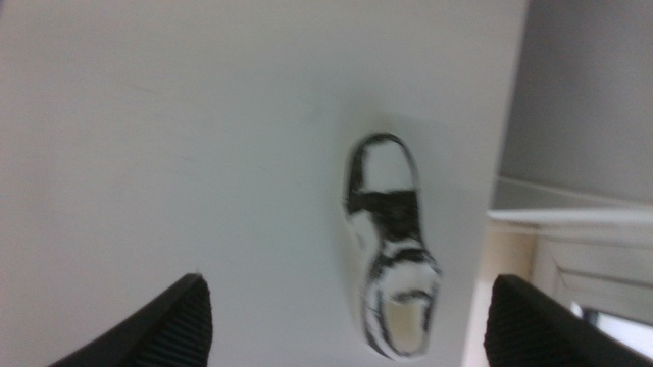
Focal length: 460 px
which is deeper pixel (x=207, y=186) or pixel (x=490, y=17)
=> Pixel (x=490, y=17).
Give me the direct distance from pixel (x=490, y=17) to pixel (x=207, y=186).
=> 10.5 inches.
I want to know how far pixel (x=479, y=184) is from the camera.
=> 14.4 inches.
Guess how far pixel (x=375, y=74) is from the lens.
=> 14.2 inches.
